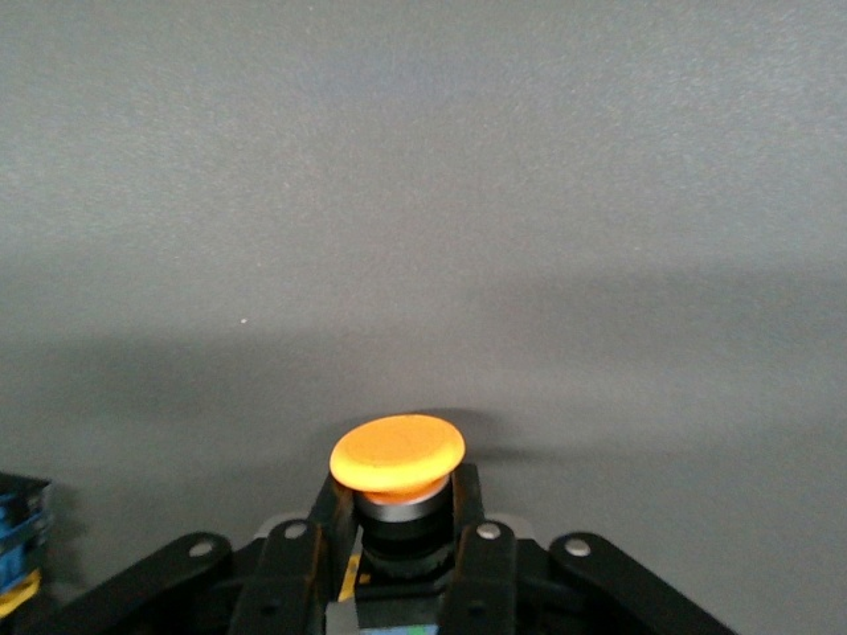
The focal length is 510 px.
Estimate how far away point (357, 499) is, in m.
0.144
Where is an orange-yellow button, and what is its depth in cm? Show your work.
Pixel: (401, 453)
Opposite edges: (332, 453), (463, 453)
Size in pixels = 463 - 332 = 131 px
Physical size ≈ 3.8 cm
Depth = focal length × physical size / size in pixels = 510 × 3.8 / 131 = 14.8 cm
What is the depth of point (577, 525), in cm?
18.1
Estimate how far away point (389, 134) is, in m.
0.161
